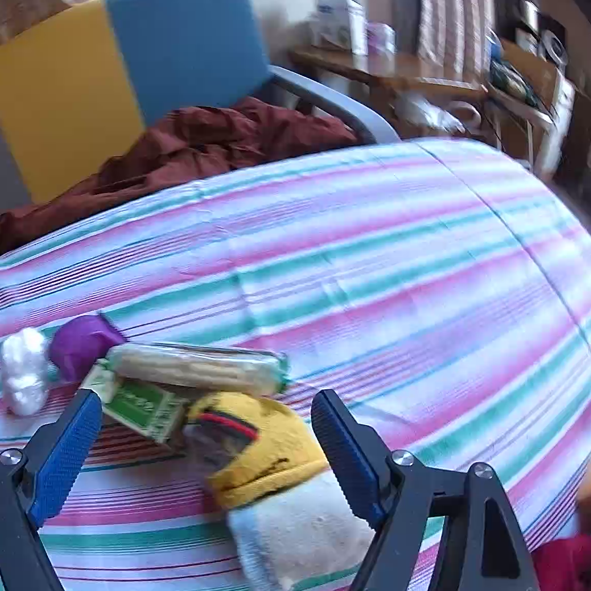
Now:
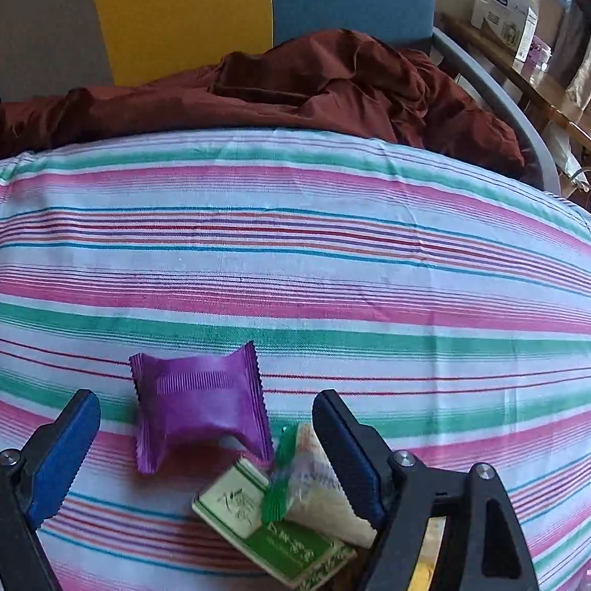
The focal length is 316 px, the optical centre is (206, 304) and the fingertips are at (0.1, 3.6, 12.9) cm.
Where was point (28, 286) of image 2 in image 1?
out of view
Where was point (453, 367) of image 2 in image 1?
[260, 285]
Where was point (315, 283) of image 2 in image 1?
[147, 275]
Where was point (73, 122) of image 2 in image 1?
[6, 237]
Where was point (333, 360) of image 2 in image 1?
[163, 310]
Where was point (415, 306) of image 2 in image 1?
[218, 263]
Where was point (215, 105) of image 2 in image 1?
[90, 201]
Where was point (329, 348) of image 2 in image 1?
[159, 304]
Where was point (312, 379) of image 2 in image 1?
[151, 324]
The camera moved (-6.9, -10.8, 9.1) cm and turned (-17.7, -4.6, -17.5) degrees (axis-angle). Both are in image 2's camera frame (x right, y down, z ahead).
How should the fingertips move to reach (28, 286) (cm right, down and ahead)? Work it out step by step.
Match in image 1: out of view, so can't triangulate
Estimated depth ~ 19.1 cm
Right of the camera ~ -12.1 cm
Down from the camera ~ -1.2 cm
Offset = (right, down, depth) - fingertips = (-12.1, -1.2, 19.1) - (0.1, 3.6, 12.9) = (-12.2, -4.8, 6.2) cm
Between the fingers? no
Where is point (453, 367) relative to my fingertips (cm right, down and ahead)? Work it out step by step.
Match in image 1: (260, 285)
Lens distortion: too large to triangulate
Estimated depth ~ 14.1 cm
Right of the camera ~ 14.5 cm
Down from the camera ~ 3.7 cm
Offset = (right, down, depth) - fingertips = (14.5, 3.7, 14.1) - (0.1, 3.6, 12.9) = (14.4, 0.1, 1.2) cm
Between the fingers? no
